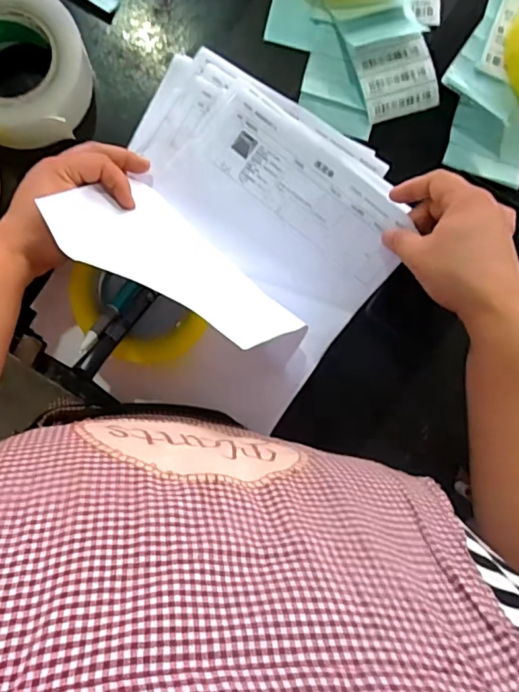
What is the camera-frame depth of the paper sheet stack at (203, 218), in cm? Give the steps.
Edges: (310, 113), (101, 388)
Actual size parallel to the image plane ≈ 28.6 cm
Apparent size = √((310 - 101)² + (388 - 113)²) = 345 px
Focal length ≈ 510 px
Depth = focal length × actual size / apparent size = 510 × 28.6 / 345 = 42.3 cm
